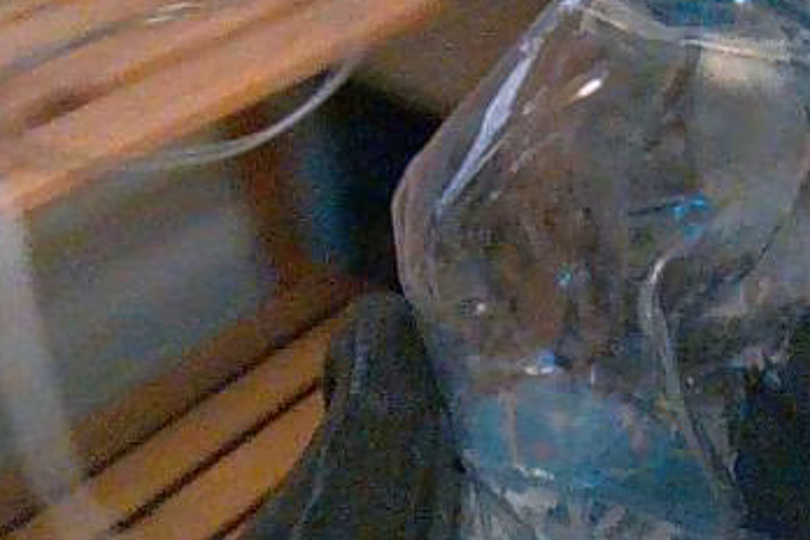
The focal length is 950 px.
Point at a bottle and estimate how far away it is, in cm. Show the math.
Location: (617, 222)
Edges: (411, 299), (784, 335)
Apparent size = √((784 - 411)² + (335 - 299)²) = 375 px
True size ≈ 3.4 cm
Depth = focal length × true size / apparent size = 950 × 3.4 / 375 = 8.6 cm
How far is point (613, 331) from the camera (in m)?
0.082
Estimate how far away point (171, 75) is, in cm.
54.7
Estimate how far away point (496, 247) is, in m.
0.086
